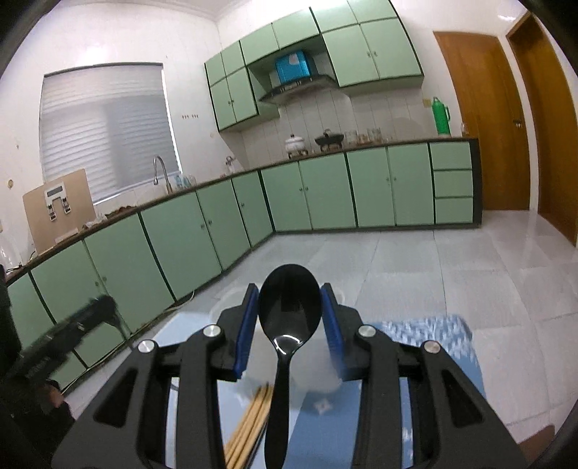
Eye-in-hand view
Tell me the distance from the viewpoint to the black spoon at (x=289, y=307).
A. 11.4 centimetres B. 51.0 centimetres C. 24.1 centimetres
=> A. 11.4 centimetres
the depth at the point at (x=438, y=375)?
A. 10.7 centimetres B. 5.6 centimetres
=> B. 5.6 centimetres
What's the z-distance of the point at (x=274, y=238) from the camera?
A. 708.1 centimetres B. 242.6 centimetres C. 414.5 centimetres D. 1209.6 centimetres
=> B. 242.6 centimetres
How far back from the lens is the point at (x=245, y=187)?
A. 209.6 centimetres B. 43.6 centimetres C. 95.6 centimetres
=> A. 209.6 centimetres
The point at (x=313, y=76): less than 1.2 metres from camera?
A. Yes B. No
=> B. No
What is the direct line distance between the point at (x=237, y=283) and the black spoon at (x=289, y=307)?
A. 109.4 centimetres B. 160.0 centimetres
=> B. 160.0 centimetres
